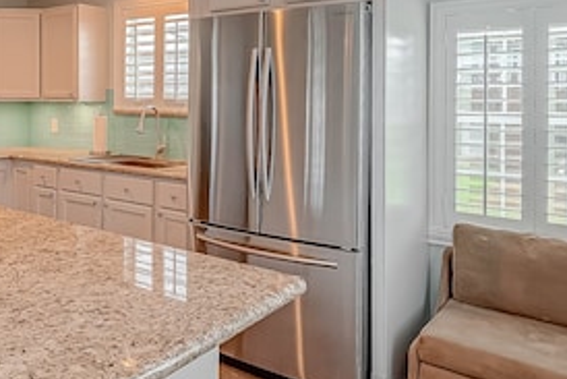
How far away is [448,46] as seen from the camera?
133 inches

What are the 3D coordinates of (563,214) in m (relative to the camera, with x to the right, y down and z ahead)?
(1.32, 0.08, 3.28)

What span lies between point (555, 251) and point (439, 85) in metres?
0.97

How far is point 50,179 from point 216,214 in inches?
68.3

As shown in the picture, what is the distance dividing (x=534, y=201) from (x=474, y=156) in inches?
13.5

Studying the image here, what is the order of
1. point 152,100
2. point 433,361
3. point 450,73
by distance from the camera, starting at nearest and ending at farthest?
point 433,361, point 450,73, point 152,100

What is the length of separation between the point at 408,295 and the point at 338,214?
658 millimetres

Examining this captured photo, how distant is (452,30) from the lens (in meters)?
3.37

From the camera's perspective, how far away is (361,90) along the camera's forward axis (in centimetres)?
283

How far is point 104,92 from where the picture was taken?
4.67 meters

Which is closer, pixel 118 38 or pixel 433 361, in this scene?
pixel 433 361

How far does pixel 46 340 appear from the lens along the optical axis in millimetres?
1041

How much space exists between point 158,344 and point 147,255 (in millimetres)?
610

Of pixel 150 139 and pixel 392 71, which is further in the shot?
pixel 150 139

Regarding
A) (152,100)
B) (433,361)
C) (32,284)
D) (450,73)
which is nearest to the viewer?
(32,284)

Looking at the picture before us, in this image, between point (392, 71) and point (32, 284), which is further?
point (392, 71)

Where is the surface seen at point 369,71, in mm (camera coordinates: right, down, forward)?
(384, -571, 2862)

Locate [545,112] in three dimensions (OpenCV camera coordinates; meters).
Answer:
(1.25, -0.41, 3.22)

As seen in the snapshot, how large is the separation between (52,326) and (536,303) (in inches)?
101

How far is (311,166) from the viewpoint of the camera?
2.96 m

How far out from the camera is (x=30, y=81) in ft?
15.3

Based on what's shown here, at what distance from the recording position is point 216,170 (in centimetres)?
322

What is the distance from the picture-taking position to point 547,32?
3.18 m
